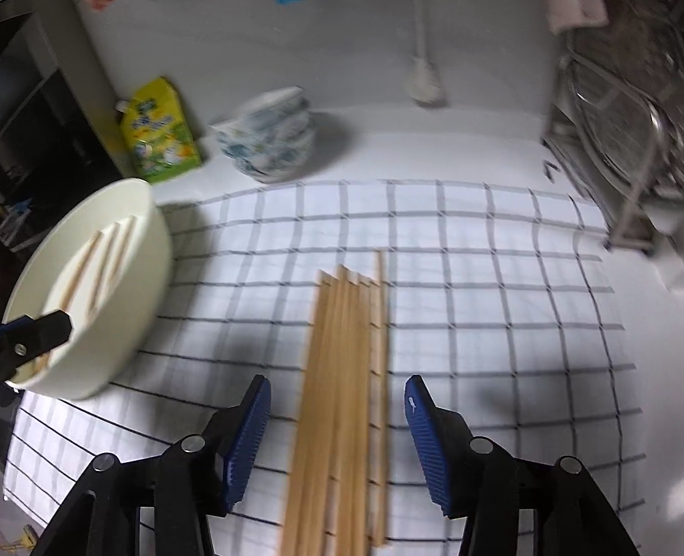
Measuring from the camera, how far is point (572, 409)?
0.559 feet

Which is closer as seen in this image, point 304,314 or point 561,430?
point 561,430

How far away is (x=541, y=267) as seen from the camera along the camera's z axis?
0.817 feet

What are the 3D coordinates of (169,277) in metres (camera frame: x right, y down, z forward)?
(-0.183, -0.004, 0.299)

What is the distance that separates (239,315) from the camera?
26.7cm

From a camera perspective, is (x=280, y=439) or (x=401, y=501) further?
(x=280, y=439)

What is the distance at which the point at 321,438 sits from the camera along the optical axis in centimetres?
19.2

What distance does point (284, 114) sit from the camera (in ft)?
0.994

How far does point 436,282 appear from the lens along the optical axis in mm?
257

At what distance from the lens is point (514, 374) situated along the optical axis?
19.8 centimetres

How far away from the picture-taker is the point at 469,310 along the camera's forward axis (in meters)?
0.237

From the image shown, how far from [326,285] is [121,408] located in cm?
22.9

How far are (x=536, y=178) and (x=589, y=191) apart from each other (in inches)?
2.91

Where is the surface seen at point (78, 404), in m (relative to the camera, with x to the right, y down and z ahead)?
(-0.288, 0.127, 0.231)

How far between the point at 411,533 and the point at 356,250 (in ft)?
0.773

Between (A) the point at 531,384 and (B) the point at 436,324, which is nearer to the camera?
(A) the point at 531,384

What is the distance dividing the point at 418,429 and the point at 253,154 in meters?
0.322

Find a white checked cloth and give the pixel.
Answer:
(490,295)
